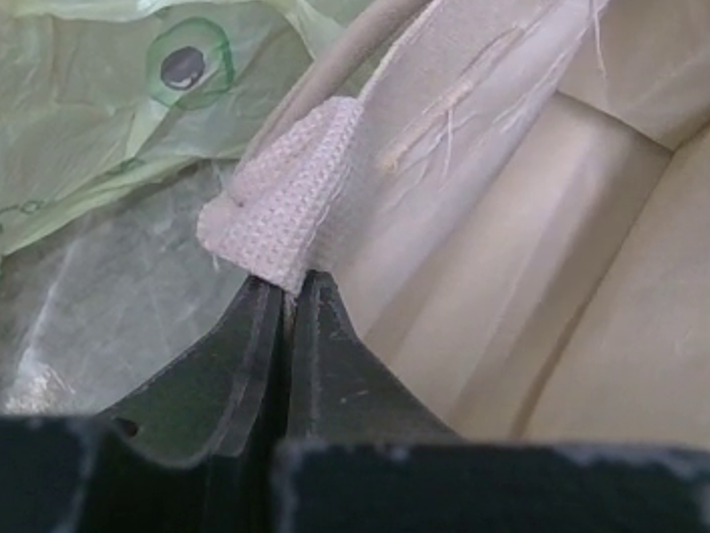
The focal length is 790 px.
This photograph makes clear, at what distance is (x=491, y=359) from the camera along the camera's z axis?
0.407 meters

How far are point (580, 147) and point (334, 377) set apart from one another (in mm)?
355

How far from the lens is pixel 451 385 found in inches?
15.65

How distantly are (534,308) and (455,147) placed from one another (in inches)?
9.50

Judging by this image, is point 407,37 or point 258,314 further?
point 407,37

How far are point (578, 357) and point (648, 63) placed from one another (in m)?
0.147

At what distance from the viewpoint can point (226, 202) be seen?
14.8 cm

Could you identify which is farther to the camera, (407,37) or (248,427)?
(407,37)

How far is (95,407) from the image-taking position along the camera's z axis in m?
0.379

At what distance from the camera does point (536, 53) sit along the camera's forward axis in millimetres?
191

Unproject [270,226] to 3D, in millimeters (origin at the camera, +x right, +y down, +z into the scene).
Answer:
(-15, -7, 136)

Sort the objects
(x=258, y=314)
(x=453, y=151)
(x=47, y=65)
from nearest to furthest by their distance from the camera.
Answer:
(x=258, y=314) → (x=453, y=151) → (x=47, y=65)

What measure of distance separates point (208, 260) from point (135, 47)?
12.4 cm

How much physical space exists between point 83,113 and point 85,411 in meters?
0.143

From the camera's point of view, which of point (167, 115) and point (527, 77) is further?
point (167, 115)

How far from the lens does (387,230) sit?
0.181 metres

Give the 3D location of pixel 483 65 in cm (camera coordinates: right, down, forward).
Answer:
(3.0, -4.6, 17.9)

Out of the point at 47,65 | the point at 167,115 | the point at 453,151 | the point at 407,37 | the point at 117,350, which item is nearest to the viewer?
the point at 407,37

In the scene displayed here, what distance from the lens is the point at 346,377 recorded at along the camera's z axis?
0.309 ft

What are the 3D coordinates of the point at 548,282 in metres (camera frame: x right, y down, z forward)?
(0.100, 0.008, 0.416)

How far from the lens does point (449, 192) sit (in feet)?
0.643

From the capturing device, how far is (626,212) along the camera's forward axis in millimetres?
427

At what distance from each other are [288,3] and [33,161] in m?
0.130
